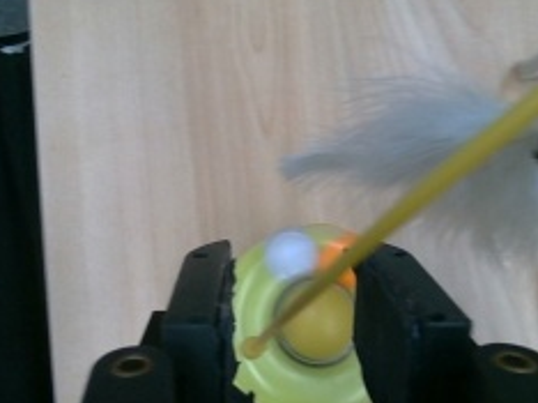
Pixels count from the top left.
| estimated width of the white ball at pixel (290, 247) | 2 centimetres |
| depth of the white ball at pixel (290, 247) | 22 centimetres |
